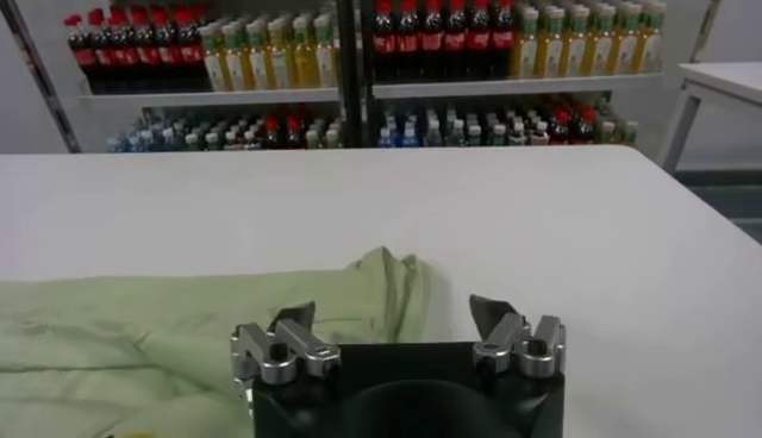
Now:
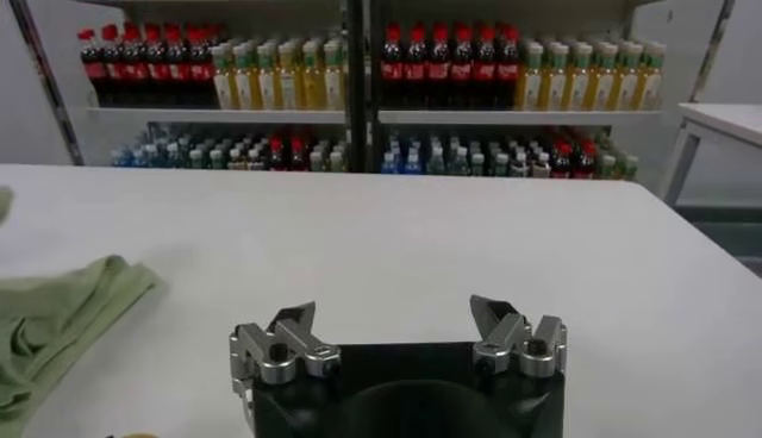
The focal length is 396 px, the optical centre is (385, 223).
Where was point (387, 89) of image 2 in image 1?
[380, 64]
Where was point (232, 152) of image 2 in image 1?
[228, 135]
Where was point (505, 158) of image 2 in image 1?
[502, 129]
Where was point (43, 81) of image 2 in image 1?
[33, 71]
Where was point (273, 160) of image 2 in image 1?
[269, 140]
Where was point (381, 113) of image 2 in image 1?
[375, 88]
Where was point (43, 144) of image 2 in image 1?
[38, 135]
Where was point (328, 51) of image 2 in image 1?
[318, 26]
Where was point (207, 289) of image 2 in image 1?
[202, 268]
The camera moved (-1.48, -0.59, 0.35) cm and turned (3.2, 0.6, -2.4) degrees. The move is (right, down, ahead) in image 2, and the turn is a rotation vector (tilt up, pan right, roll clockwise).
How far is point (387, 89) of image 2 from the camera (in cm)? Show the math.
Same point in image 1: (380, 64)
Lens distortion: small
Without the rotation = (380, 64) rotated by (-3.2, -0.6, 2.4) degrees = (382, 89)
Disparity in x = 382 − 387 = -5 px, too small to triangulate
Depth by eye ≈ 126.4 cm
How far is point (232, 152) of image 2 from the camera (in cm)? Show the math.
Same point in image 1: (228, 135)
Lens distortion: small
Without the rotation = (228, 135) rotated by (-3.2, -0.6, 2.4) degrees = (228, 151)
Disparity in x = 228 − 232 = -4 px, too small to triangulate
Depth by eye ≈ 138.3 cm
